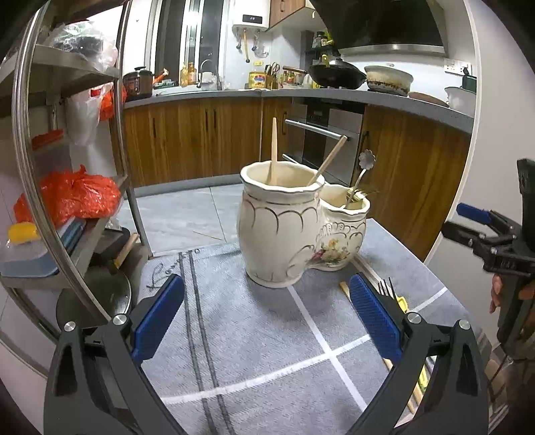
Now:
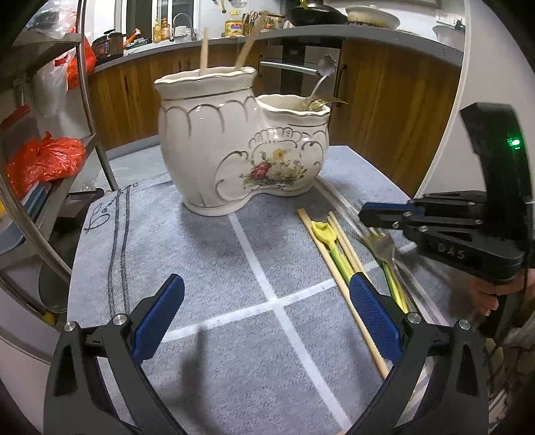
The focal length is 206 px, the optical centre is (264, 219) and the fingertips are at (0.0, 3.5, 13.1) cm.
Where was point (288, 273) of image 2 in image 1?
[337, 332]
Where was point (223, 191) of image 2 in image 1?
[290, 271]
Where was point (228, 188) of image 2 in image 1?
[295, 270]
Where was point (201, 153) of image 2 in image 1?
[284, 246]
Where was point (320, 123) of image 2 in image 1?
[363, 217]
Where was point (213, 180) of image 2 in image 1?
[287, 265]
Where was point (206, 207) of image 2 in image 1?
[272, 281]
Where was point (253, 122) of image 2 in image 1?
[319, 221]
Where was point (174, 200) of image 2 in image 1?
[238, 271]
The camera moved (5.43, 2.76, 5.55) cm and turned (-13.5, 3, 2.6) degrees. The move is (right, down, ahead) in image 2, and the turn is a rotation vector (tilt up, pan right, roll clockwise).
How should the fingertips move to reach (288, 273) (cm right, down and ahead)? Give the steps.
Match in image 1: (337, 332)
Lens distortion: too large to triangulate
Depth by eye: about 16.2 cm
Right of the camera = (x - centre x) * depth / focal length = (288 - 264) * 16.2 / 206 = 1.9 cm
Down from the camera = (y - centre y) * depth / focal length = (273 - 219) * 16.2 / 206 = 4.2 cm
From the fingertips = (right, down, depth) - fingertips = (1.9, 4.2, 16.2) - (0.0, 3.5, 13.1) = (1.9, 0.7, 3.1) cm
Between the fingers? no
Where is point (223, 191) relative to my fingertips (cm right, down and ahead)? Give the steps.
Match in image 1: (290, 271)
Lens distortion: small
With the camera's turn undone = (290, 271) rotated by (13.5, -3, -2.6) degrees = (280, 220)
Parallax in x = 280 - 223 = 57 px
Pixels from centre = 280 - 264 = 16 px
Depth = (focal length * move right - pixels from centre * move ahead) / parallax = (206 * 5.43 - 16 * 5.55) / 57 = (1118.58 - 88.8) / 57 = 1029.78 / 57 = 18.1 cm
Right of the camera: about -3.7 cm
Down from the camera: about -2.6 cm
From the fingertips = (right, down, depth) - fingertips = (-3.7, -2.6, 18.1) - (0.0, 3.5, 13.1) = (-3.7, -6.1, 5.0) cm
Between the fingers? no
